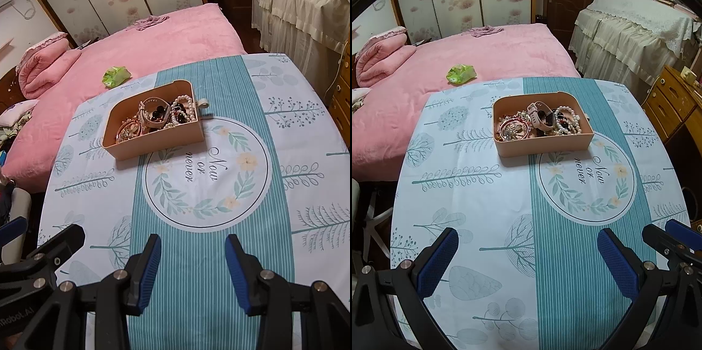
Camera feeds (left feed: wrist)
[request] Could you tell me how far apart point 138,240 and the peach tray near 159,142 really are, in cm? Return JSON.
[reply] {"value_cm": 16.1}
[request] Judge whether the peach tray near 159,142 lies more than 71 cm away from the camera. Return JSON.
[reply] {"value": false}
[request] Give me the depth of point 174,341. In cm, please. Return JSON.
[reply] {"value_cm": 17.8}
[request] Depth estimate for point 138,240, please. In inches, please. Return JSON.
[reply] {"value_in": 10.5}
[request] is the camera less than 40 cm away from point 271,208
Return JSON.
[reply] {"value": true}
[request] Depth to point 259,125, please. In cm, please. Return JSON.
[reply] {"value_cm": 28.9}
